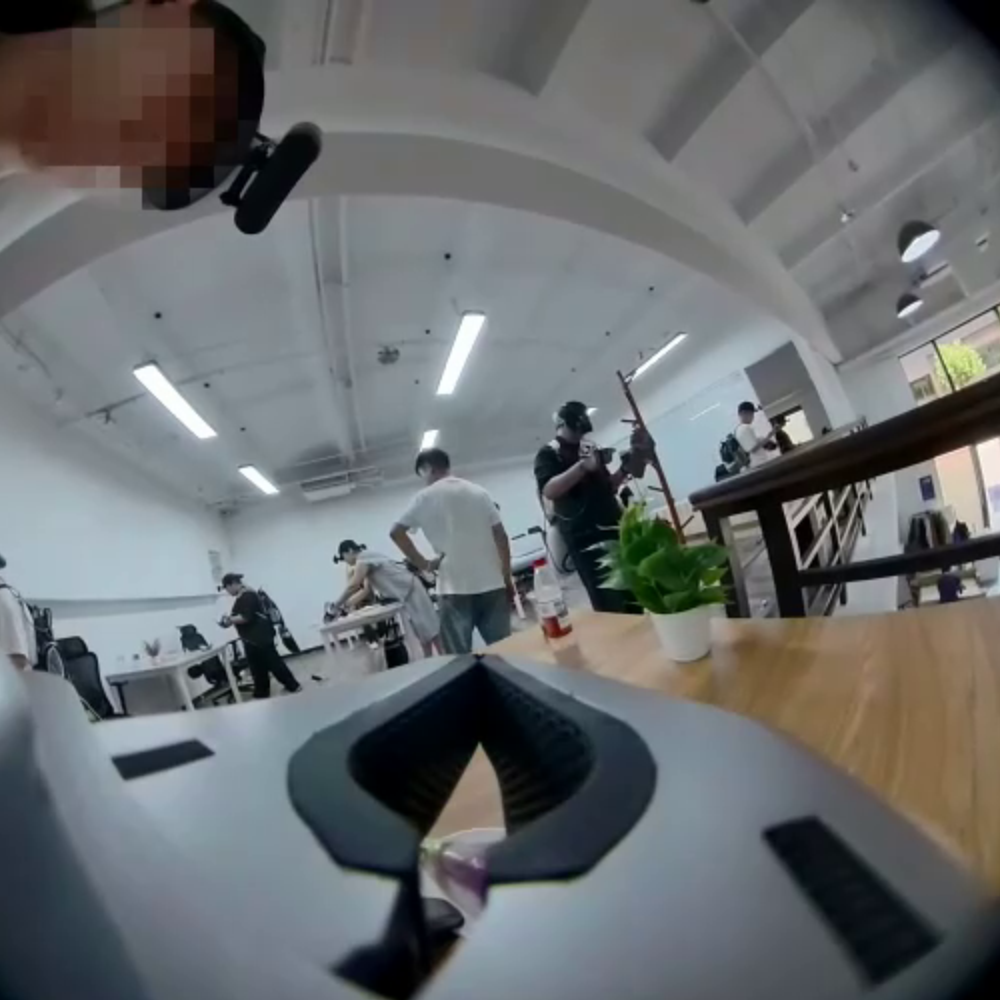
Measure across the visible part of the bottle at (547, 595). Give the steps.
Real span ≈ 18.6 cm
Edge pixels: (538, 561), (559, 636)
Apparent span = √((559 - 538)² + (636 - 561)²) = 78 px
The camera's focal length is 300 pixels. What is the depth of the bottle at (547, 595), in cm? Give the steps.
Distance = focal length × real span / apparent span = 300 × 18.6 / 78 = 71.5 cm
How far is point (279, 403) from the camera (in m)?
3.707
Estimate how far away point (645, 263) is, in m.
3.001
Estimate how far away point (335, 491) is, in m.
5.959
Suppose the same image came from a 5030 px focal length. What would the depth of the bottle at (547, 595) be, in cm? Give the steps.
Distance = focal length × real span / apparent span = 5030 × 18.6 / 78 = 1199.5 cm
